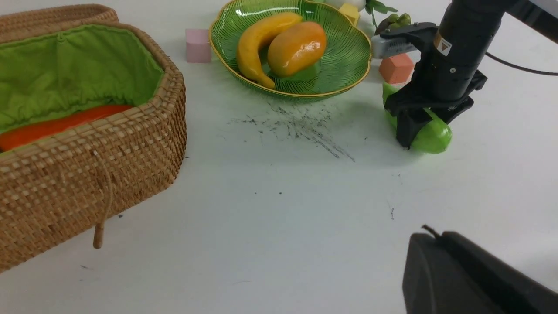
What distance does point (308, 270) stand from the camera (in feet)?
1.38

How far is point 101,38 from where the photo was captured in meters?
0.42

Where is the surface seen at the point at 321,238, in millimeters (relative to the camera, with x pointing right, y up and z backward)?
(46, -88, -450)

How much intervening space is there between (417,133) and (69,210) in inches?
15.60

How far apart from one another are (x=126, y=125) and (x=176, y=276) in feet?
0.51

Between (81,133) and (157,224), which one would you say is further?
(157,224)

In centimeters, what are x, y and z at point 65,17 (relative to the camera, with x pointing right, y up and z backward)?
(-27.3, 18.2, -49.8)

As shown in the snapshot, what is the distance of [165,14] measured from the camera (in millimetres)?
667

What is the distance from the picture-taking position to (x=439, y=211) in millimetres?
490

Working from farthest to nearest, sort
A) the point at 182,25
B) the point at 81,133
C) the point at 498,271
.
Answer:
the point at 182,25 > the point at 81,133 > the point at 498,271

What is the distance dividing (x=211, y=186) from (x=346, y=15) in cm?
37.4

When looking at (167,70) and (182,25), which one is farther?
(182,25)

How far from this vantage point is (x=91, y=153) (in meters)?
0.34

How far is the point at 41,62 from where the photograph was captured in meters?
0.42

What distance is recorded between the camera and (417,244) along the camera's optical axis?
0.11 meters

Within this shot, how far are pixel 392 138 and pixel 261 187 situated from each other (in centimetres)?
21.9

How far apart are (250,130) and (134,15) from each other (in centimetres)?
30.0

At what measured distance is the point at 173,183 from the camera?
457 mm

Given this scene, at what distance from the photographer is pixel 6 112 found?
1.371 feet

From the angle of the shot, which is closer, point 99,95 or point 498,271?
point 498,271

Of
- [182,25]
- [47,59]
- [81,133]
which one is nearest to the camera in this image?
[81,133]

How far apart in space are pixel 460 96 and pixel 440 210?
0.463 ft

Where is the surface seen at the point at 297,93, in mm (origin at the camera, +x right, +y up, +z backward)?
(21, 92, -532)
